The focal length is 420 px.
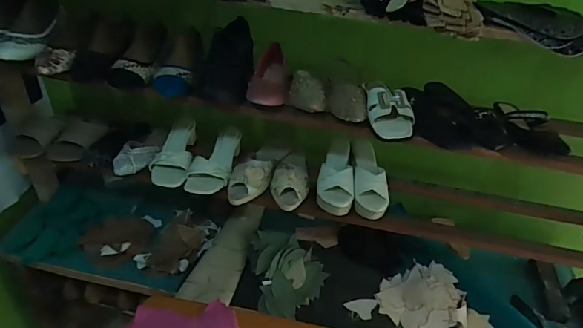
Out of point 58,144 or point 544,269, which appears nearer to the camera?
point 58,144

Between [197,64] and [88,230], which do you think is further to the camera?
[88,230]

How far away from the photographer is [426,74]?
1.07 metres

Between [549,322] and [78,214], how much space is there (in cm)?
127.7

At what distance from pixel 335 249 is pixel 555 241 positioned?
58.0 centimetres

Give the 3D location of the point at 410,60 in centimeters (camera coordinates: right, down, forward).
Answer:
(30.7, -26.7, 107.2)

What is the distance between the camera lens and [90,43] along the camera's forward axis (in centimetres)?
85.1

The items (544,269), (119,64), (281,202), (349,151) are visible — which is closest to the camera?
(119,64)

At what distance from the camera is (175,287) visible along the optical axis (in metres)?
1.06

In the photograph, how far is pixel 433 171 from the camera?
1328mm

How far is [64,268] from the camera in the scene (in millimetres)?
1088

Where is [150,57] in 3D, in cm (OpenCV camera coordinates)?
(-29.2, -22.0, 86.0)

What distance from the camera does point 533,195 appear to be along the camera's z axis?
116.6cm

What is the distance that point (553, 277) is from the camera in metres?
1.12

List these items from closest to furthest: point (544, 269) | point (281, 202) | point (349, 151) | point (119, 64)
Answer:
point (119, 64) → point (281, 202) → point (349, 151) → point (544, 269)

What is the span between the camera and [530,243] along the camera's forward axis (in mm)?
1135

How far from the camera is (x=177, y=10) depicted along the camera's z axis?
1028 millimetres

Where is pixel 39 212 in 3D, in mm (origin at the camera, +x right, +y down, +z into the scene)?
(-708, 137, 1169)

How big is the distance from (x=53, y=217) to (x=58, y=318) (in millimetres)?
382

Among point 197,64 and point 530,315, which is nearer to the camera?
point 197,64

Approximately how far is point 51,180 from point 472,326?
3.903 feet

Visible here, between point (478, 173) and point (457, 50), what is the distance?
413mm

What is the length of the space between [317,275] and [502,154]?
52.7 cm
